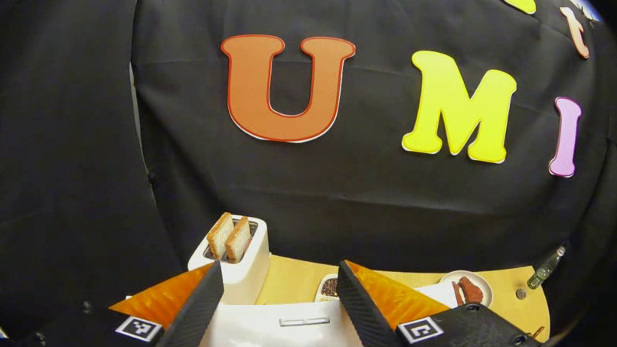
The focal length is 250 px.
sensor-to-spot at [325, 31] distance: 477 millimetres.
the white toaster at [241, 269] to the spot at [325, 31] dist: 593 millimetres.
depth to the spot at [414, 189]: 609 millimetres.
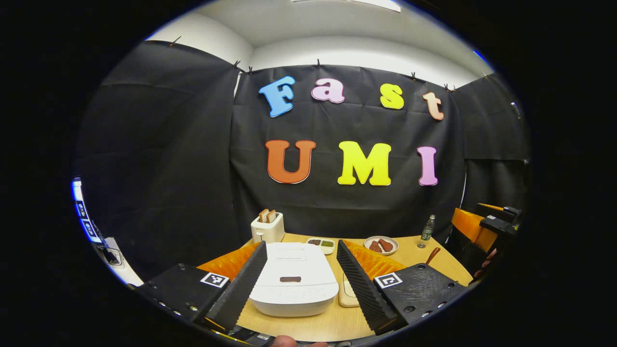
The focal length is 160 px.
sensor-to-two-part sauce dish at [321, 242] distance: 732 millimetres.
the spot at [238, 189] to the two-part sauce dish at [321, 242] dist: 632 millimetres.
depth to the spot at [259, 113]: 926 millimetres.
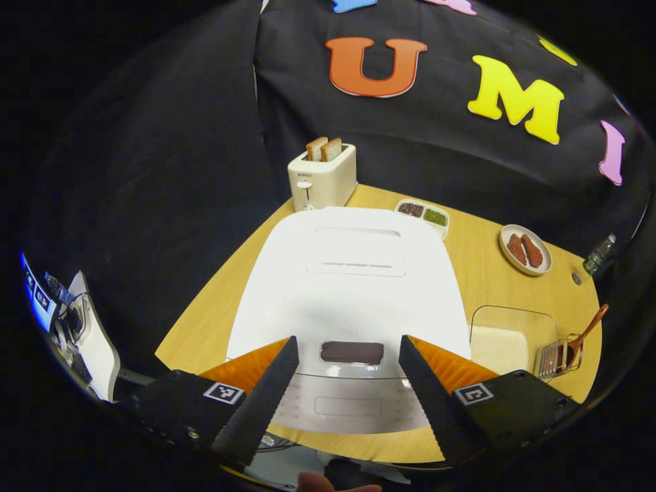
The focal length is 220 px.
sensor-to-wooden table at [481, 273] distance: 401 millimetres.
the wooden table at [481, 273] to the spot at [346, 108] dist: 665 millimetres.
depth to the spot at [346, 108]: 568 millimetres.
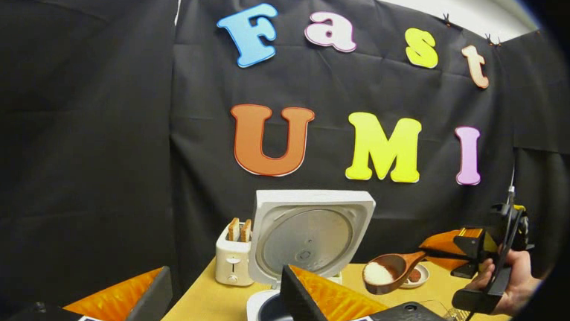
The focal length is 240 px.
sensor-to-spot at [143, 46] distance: 641 millimetres.
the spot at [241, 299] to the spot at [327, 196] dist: 415 millimetres.
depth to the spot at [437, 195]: 900 millimetres.
